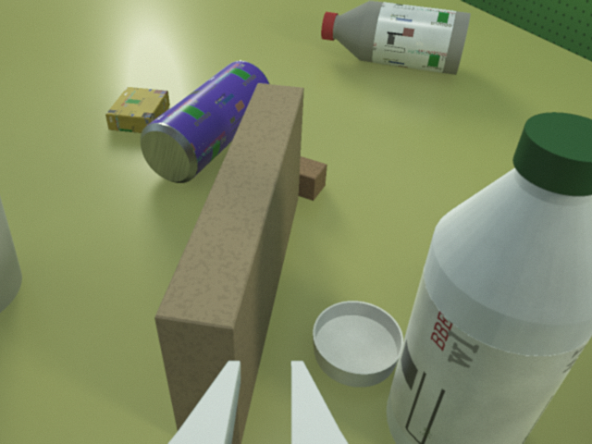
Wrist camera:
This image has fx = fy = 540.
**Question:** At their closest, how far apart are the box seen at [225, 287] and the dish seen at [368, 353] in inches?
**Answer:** 1.1 inches

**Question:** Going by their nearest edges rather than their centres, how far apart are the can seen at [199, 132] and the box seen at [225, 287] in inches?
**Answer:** 1.7 inches

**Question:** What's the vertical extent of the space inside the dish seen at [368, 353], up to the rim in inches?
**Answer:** 0.4 inches

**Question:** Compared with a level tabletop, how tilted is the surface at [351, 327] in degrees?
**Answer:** 0 deg

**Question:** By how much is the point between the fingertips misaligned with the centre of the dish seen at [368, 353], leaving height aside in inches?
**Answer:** 4.6 inches

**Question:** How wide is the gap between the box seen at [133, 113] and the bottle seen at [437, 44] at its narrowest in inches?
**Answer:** 7.7 inches

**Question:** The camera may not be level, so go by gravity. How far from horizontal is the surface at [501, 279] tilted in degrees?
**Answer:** 59 deg

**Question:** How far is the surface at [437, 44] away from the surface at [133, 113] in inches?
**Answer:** 12.5 inches

